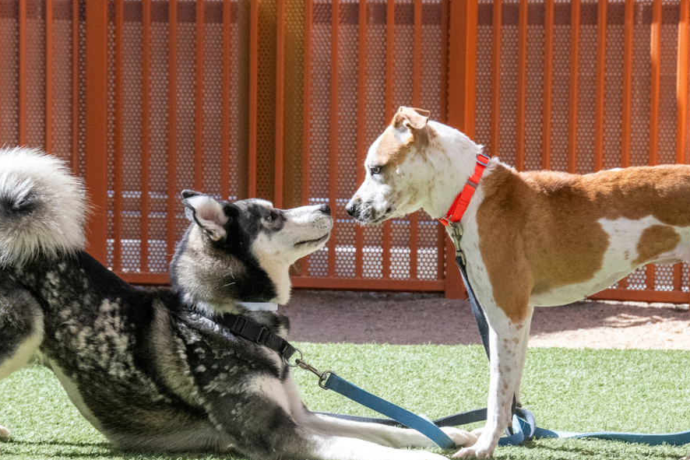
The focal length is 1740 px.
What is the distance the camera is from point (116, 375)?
6.44 metres

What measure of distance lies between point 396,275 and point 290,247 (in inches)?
329

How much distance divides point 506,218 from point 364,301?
8875 millimetres

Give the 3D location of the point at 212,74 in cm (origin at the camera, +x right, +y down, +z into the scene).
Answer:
(-114, -135, 1507)

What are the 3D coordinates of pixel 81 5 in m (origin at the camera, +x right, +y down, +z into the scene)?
(-2.24, -1.91, 14.80)

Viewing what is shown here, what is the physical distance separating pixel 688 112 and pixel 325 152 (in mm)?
3096

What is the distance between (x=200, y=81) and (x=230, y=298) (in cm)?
854

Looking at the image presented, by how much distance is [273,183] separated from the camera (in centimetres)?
1534

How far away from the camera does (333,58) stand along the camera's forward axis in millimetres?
14855

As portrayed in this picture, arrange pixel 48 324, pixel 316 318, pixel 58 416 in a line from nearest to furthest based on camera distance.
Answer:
pixel 48 324, pixel 58 416, pixel 316 318

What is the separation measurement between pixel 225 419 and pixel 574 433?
140 centimetres

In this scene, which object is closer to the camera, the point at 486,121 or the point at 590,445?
the point at 590,445

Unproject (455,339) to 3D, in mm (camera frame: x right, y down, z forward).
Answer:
(766, 764, 12132)

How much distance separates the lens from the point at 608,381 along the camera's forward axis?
919 cm

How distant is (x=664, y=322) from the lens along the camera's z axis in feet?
43.5

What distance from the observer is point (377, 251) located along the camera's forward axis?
15.0 m

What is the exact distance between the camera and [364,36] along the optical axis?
14776mm

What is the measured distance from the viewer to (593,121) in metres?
14.6

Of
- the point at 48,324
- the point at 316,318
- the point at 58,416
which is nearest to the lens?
the point at 48,324

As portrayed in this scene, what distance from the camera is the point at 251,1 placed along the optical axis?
14.7m

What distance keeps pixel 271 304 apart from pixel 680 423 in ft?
6.32

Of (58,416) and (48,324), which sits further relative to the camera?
(58,416)
